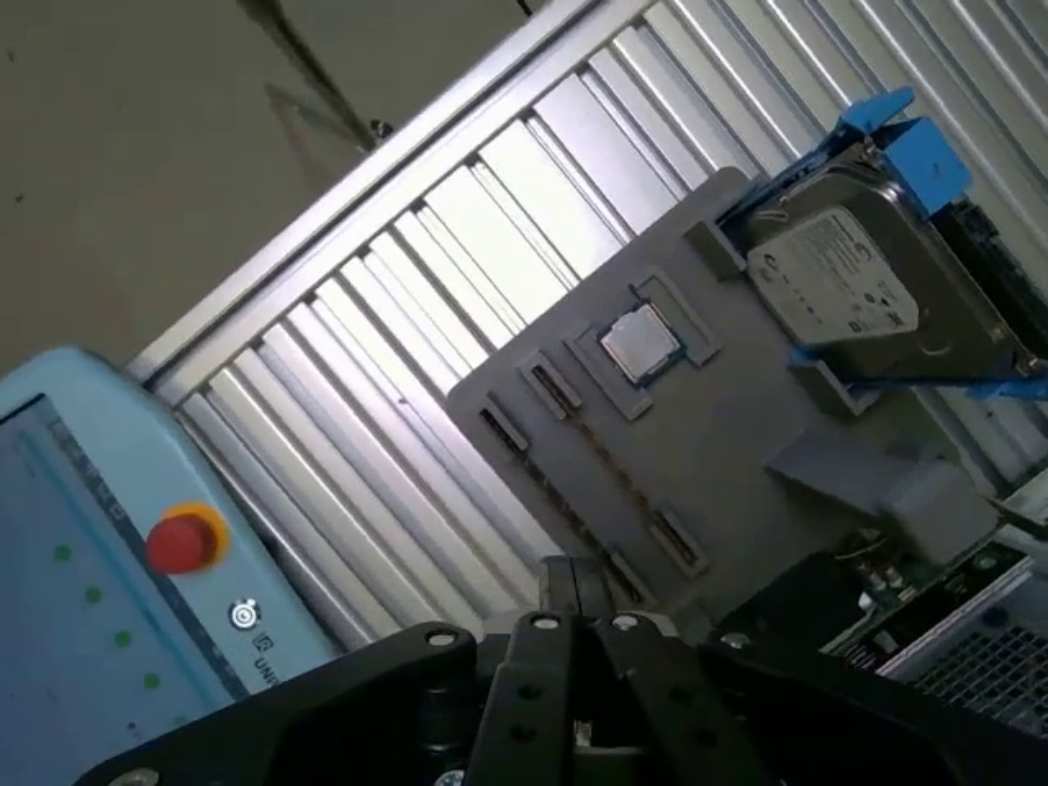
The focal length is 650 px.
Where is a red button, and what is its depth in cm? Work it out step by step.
Location: (184, 537)
Opposite edges: (182, 514), (182, 572)
Span in pixels = 572 - 514 = 58 px
True span ≈ 2.9 cm
Depth = focal length · true span / span in pixels = 650 · 2.9 / 58 = 32.5 cm
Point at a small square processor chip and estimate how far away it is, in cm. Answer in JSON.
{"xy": [634, 339], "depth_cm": 34.5}
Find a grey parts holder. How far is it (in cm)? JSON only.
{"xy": [719, 424], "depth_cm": 35.9}
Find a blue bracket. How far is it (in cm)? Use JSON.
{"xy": [929, 166], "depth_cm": 20.2}
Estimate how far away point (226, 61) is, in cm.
108.6
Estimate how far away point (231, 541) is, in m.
0.336
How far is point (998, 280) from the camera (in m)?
0.209
